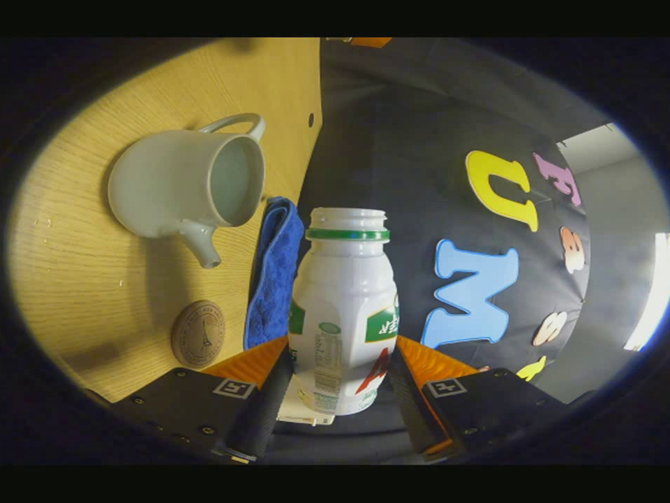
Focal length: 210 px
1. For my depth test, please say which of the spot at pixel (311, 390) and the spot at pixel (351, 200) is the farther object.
the spot at pixel (351, 200)
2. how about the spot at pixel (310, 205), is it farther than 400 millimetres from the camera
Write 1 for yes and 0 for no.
1
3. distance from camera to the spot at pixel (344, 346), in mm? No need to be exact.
91 millimetres
